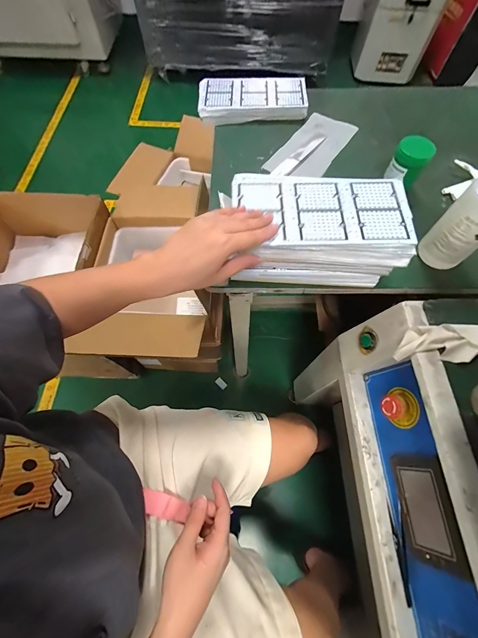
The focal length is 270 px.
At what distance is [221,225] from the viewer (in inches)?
12.88

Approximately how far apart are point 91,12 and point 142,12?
0.42m

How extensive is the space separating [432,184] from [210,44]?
6.801 ft

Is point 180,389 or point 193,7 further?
point 193,7

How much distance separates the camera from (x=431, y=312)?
0.44 meters

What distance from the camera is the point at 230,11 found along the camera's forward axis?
1.66 meters

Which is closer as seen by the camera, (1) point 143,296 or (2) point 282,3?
(1) point 143,296

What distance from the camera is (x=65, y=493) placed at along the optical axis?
0.807 ft

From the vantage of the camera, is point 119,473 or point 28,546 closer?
point 28,546

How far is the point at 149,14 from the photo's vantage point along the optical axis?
1730mm

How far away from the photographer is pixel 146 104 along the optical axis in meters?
2.06

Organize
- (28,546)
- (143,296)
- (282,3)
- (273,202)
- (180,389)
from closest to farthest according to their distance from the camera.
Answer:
(28,546) → (143,296) → (273,202) → (180,389) → (282,3)

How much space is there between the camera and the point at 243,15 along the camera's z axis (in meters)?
1.68

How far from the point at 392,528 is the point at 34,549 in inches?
19.47

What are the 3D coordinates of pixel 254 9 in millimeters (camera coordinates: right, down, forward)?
(97, -1886, 1675)

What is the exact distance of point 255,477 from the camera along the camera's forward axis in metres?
0.50

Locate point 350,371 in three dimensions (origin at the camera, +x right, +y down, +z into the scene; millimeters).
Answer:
(217, 102, 536)

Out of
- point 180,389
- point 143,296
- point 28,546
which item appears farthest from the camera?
point 180,389

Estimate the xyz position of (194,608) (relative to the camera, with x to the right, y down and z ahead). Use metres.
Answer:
(-0.049, 0.317, 0.301)

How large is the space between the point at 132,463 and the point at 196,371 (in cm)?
68.3

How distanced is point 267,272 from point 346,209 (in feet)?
0.47

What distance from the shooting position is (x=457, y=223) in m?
0.41

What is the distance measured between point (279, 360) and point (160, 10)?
225.7 centimetres
